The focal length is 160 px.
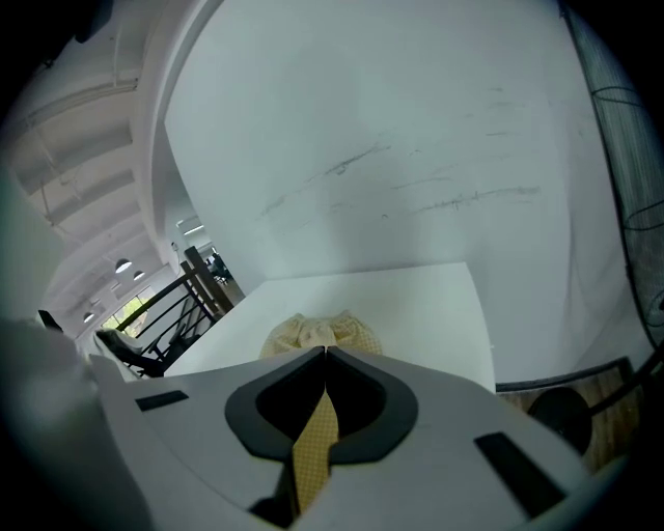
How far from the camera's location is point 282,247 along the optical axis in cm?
57.1

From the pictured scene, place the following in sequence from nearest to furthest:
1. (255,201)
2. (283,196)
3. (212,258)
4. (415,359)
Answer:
(415,359) < (283,196) < (255,201) < (212,258)

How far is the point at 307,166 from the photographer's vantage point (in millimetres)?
359

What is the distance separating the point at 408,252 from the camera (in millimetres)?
357

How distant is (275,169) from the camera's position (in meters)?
0.405

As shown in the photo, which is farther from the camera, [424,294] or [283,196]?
[283,196]

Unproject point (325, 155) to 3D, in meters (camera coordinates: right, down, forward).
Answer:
(-0.009, -0.271, 0.324)

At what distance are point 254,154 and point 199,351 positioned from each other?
667mm

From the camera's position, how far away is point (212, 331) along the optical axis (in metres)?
0.484

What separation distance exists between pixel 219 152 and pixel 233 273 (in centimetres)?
73.1

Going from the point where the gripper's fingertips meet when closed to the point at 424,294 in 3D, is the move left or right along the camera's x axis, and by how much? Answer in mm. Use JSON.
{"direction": "right", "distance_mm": 192}

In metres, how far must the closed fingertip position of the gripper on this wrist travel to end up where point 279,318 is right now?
0.339

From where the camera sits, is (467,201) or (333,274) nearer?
(467,201)

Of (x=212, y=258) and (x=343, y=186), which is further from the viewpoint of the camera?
(x=212, y=258)

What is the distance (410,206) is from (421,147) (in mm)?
122

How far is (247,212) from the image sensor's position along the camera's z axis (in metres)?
0.565

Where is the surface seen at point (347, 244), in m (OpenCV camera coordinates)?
(0.050, -0.070, 0.431)

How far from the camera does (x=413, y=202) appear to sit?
0.295 metres

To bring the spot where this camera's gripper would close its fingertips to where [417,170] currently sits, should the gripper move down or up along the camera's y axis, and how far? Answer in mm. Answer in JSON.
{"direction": "up", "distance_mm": 249}

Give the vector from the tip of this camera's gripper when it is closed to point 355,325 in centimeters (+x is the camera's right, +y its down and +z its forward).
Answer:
(5.4, 4.6, 16.2)

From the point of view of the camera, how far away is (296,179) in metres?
0.394

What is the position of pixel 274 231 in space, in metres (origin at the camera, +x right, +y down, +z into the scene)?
(-0.199, -0.137, 0.548)

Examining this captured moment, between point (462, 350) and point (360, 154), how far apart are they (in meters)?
0.396

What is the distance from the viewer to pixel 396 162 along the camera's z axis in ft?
0.879

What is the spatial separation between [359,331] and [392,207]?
0.268m

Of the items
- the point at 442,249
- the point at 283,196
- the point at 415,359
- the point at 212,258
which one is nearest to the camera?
the point at 415,359

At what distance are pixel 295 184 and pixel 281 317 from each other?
1.227 feet
